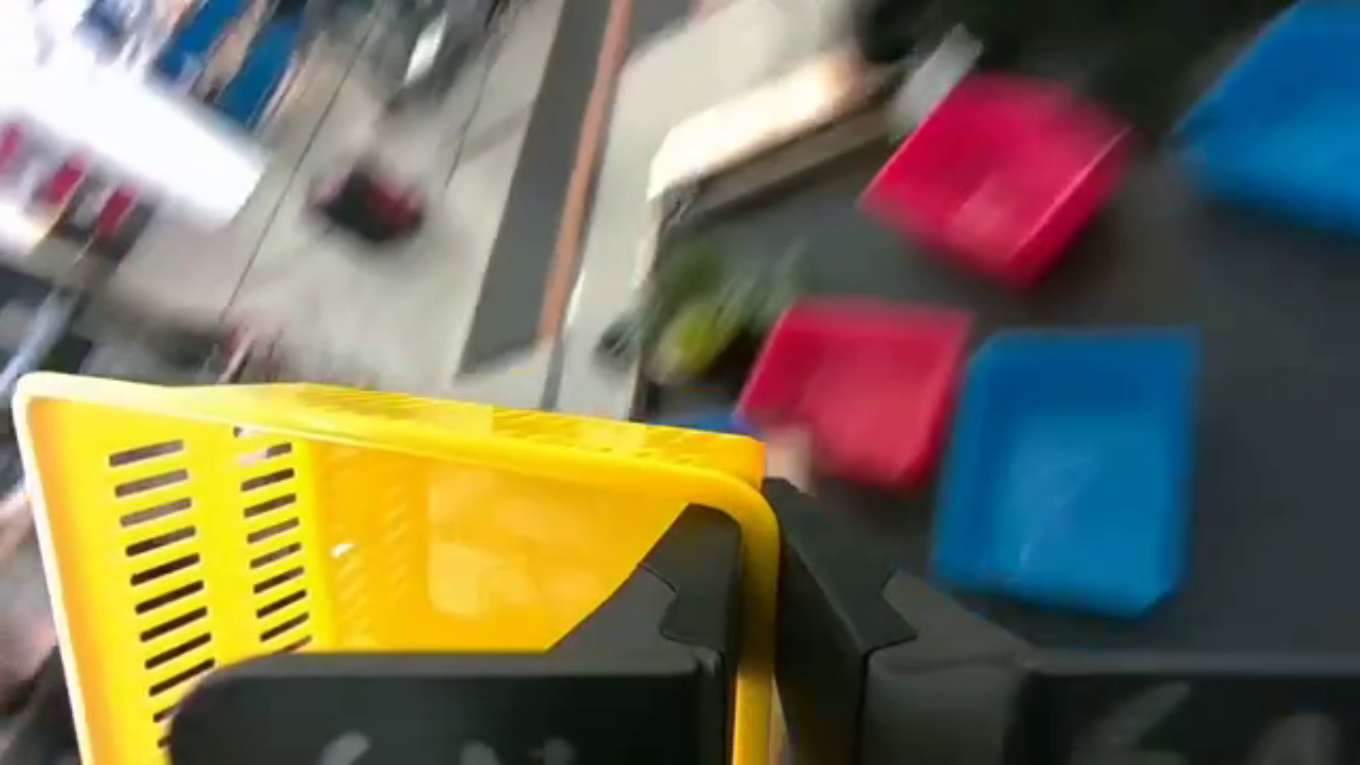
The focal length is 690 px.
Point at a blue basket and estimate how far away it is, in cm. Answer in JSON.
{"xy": [1059, 521], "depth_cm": 43.4}
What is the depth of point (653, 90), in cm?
262.4
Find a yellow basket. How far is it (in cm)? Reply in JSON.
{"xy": [277, 517], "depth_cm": 17.6}
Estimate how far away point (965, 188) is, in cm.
58.9
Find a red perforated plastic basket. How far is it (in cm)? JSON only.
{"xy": [993, 181], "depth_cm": 57.5}
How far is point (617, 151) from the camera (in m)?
2.599
